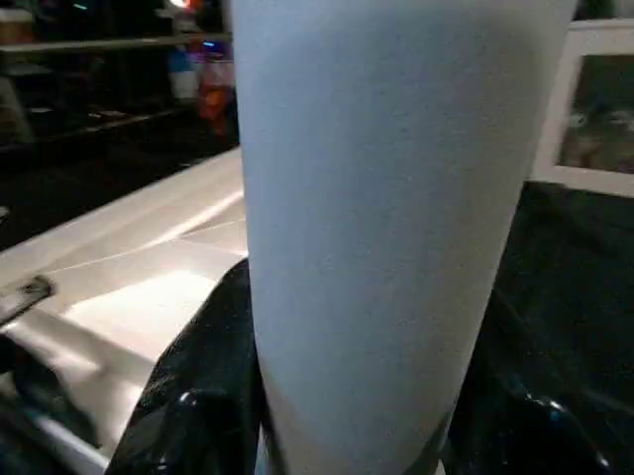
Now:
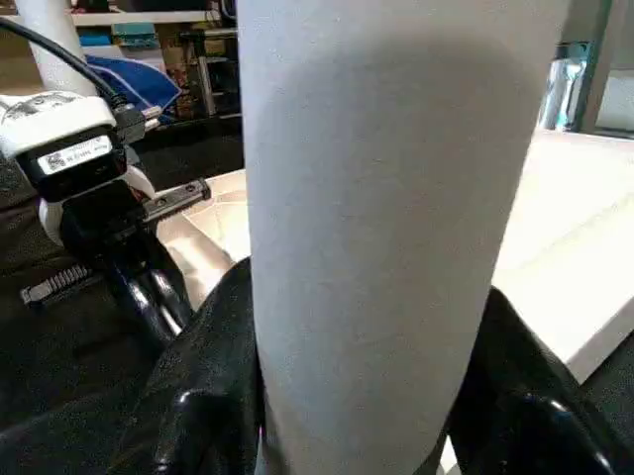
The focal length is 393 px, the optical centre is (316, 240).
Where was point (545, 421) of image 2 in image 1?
on the gripper
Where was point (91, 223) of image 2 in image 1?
out of view
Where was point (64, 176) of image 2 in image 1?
out of view
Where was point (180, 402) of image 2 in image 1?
on the gripper
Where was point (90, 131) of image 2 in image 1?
out of view
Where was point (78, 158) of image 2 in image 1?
out of view
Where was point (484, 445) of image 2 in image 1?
on the gripper
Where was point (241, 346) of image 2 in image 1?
on the gripper
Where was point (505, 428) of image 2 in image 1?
on the gripper
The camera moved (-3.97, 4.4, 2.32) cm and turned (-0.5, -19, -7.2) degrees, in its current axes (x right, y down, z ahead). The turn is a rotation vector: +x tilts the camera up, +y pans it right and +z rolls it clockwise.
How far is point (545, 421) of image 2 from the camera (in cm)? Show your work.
In image 1: it moves with the camera, so can't triangulate
Depth by eye: about 5.6 cm
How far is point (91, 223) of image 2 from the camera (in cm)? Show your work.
In image 1: out of view, so can't triangulate
Depth by eye: about 21.7 cm
